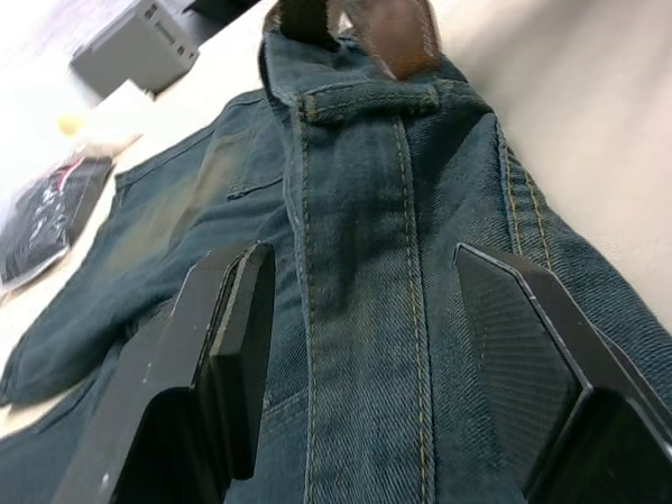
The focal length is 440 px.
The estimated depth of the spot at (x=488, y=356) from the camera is 0.08 metres.
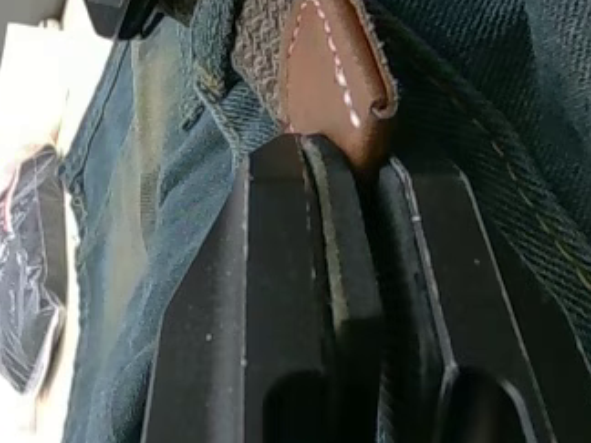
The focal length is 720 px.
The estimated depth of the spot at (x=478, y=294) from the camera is 0.06 metres.
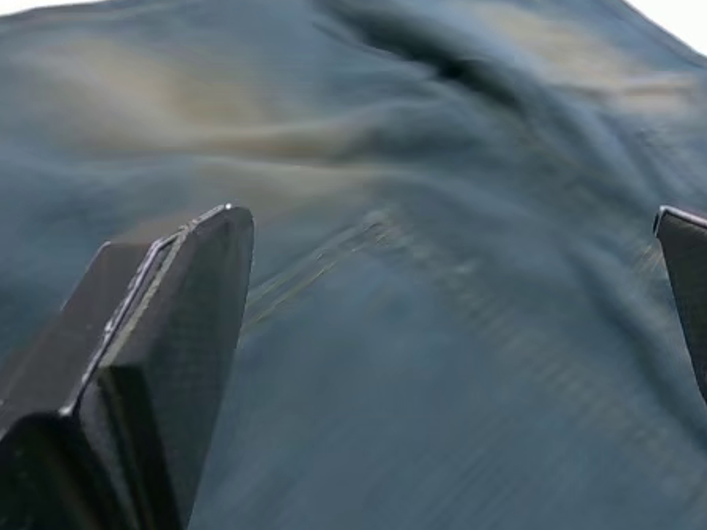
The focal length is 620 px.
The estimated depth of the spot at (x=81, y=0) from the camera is 0.29 metres.
